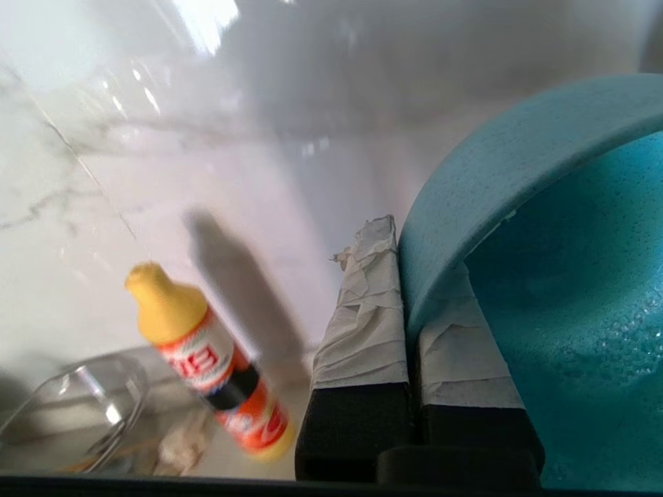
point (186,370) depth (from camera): 35.5 cm
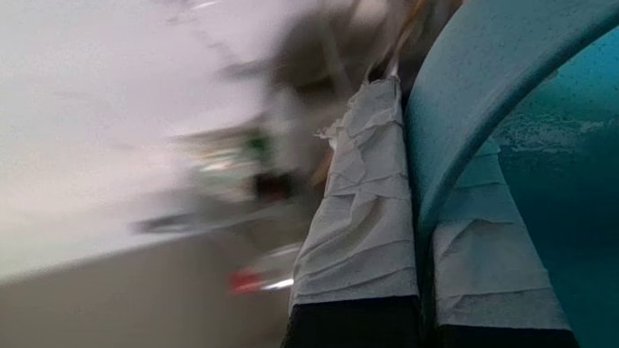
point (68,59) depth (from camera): 62.3 cm
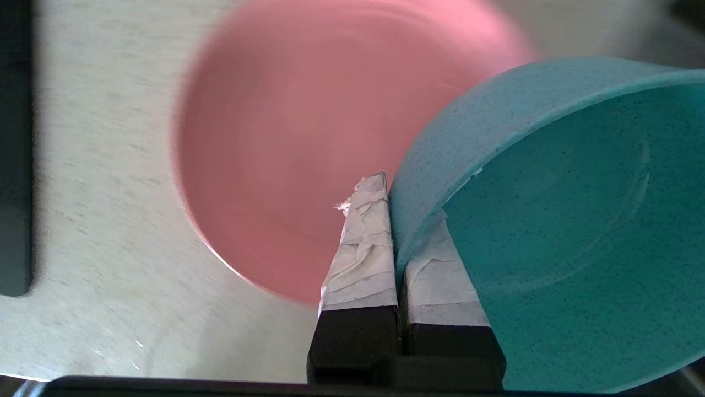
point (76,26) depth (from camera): 17.6 cm
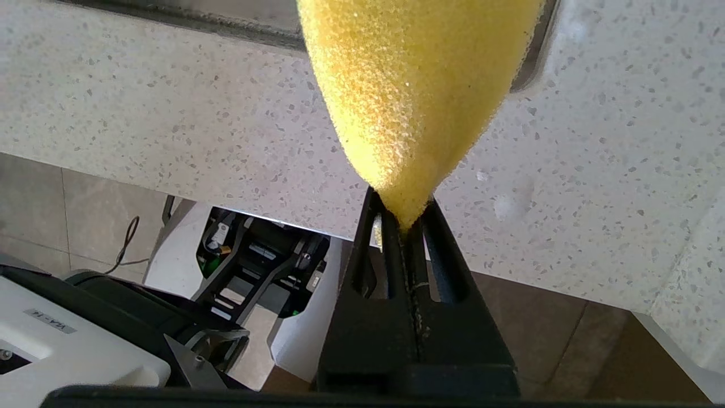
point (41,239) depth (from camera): 131.9 cm
